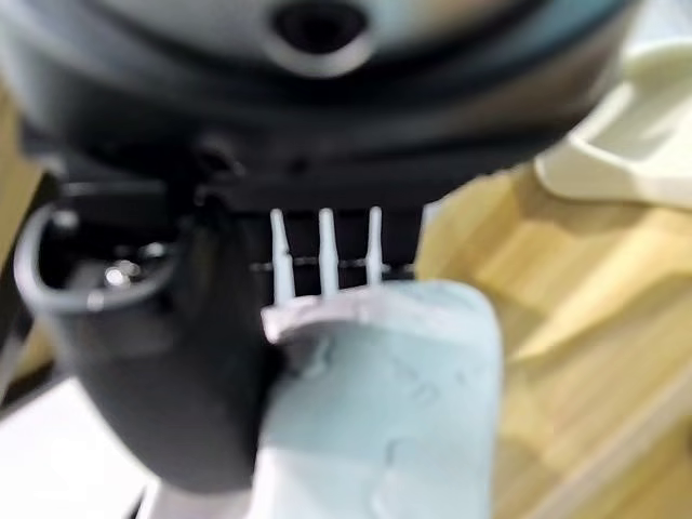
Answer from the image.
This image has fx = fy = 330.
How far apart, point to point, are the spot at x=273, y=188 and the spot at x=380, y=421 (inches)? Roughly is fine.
approx 2 in
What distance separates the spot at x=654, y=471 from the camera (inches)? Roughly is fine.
6 in or so.
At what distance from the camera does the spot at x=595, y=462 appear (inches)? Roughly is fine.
Depth: 6 in.
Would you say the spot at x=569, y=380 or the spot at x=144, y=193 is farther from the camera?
The spot at x=569, y=380 is the farther one.
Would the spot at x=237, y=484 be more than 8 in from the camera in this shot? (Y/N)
N
